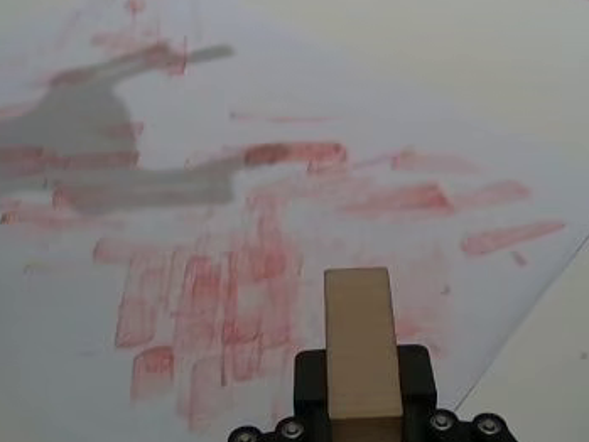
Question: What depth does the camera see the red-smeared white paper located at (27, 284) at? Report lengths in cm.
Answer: 22.9 centimeters.

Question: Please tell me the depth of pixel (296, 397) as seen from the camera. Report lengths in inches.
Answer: 6.1 inches.

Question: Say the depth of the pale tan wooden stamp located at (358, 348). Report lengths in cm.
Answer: 15.9 centimeters.

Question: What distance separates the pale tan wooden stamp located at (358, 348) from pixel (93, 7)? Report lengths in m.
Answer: 0.273 meters.

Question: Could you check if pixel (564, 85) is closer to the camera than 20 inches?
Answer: Yes.

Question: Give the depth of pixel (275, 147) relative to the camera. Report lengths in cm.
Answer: 27.3 centimeters.

